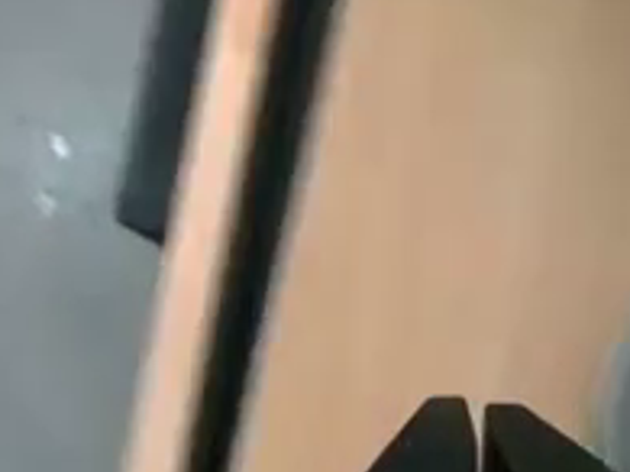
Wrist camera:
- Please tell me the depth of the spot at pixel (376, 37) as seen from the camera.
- 24.8 cm.
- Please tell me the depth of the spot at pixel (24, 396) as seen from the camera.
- 119.7 cm.
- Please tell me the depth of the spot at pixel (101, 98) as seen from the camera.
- 120.6 cm.
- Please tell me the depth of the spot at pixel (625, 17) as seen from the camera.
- 23.4 cm.
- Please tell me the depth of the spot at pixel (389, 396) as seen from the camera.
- 24.1 cm.
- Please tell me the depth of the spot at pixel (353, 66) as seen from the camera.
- 24.9 cm.
